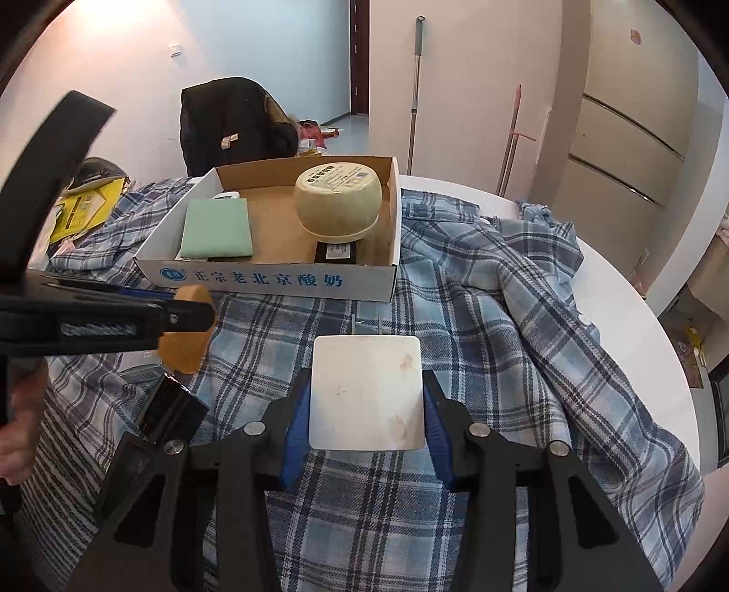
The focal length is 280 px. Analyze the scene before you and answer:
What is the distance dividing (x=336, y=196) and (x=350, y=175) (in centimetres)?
3.3

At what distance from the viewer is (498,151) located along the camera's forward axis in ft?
3.814

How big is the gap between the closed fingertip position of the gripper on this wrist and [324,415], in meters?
0.032

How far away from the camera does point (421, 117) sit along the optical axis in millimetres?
1186

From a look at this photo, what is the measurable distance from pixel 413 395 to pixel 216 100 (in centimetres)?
151.6

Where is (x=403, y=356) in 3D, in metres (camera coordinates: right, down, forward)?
(0.016, 0.022, 0.113)

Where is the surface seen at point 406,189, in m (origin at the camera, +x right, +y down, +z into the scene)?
(0.056, -0.149, 0.339)

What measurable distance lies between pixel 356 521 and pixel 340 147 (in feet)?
9.698

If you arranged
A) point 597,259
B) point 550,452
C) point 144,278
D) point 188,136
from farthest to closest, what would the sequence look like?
point 188,136, point 597,259, point 144,278, point 550,452

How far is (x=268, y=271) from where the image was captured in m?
0.191

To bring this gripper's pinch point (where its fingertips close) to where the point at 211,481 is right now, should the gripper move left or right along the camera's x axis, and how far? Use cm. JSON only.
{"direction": "left", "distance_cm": 4.4}

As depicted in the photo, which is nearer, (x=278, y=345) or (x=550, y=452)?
(x=550, y=452)

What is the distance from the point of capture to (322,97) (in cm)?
276.5

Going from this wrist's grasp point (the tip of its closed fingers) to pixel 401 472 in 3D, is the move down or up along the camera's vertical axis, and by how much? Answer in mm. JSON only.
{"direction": "down", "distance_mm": 56}

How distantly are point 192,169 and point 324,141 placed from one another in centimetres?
166.0

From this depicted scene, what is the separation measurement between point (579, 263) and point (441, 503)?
0.251m

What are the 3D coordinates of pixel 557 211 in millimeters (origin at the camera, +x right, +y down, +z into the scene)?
(758, -359, 856)

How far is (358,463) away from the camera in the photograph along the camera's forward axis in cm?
13.8

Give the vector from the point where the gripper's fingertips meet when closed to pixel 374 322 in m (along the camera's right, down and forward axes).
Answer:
(0.007, -0.024, 0.072)

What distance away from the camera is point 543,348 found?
0.161 metres

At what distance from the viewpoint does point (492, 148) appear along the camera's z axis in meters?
1.167

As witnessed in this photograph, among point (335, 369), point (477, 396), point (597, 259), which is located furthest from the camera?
point (597, 259)

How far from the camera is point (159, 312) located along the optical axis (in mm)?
98

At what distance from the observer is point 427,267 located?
233mm

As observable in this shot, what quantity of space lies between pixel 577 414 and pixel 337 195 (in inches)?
8.62

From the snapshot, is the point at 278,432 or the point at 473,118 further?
the point at 473,118

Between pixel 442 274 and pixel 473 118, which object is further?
pixel 473 118
